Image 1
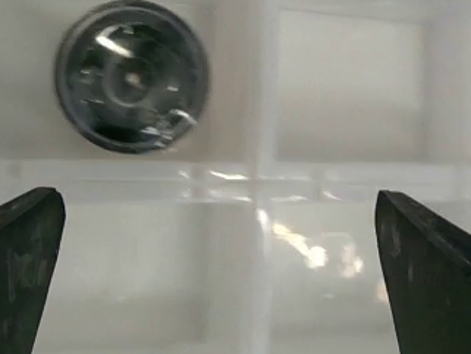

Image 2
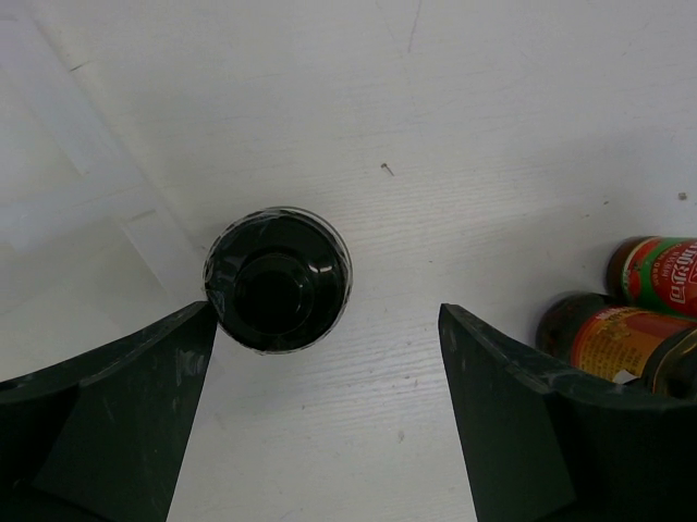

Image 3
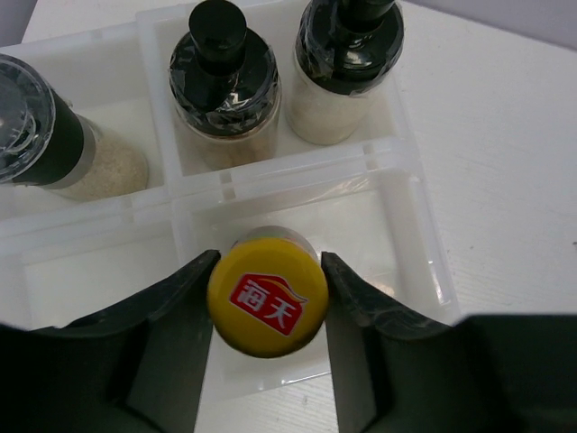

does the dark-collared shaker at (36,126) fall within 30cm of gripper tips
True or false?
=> True.
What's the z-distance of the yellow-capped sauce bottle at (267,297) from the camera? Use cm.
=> Roughly 9.9cm.
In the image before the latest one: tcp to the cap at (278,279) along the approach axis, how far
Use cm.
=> About 0.6cm, forward only.
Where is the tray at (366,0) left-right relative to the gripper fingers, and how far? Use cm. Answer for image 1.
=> About 8.1cm right, I think.
